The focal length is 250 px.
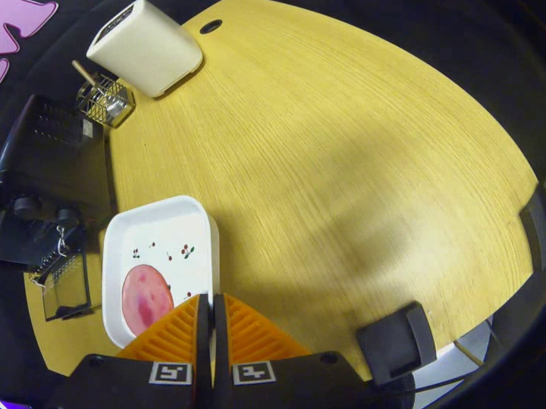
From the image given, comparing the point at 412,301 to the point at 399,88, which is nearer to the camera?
the point at 412,301

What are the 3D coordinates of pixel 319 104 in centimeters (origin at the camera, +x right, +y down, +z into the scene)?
(5.6, -12.3, 24.8)

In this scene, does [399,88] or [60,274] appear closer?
[399,88]

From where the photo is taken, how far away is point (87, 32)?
38.0cm

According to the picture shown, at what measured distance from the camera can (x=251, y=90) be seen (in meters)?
0.29

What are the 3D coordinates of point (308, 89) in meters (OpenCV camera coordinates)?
(0.047, -0.149, 0.257)

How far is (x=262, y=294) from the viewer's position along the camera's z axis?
221mm

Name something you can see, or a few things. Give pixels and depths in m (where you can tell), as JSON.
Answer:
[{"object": "black toaster oven", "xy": [39, 217], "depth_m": 0.222}, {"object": "cream box", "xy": [145, 48], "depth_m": 0.251}, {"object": "smooth wooden table", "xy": [331, 142], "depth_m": 0.234}, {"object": "white square dish", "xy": [179, 217], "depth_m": 0.198}, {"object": "wire basket", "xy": [104, 100]}]

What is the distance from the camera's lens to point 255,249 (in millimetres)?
236

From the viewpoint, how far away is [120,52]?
0.774 ft

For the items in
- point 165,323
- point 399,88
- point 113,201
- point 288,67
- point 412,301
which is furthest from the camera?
point 113,201

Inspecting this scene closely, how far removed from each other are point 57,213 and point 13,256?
9.94 inches

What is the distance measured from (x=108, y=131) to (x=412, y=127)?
1.721 feet

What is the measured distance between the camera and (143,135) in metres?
0.35

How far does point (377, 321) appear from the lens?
0.582 ft

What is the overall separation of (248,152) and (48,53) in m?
0.74

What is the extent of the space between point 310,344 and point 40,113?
0.52 m

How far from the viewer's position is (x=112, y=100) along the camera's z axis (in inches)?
14.37
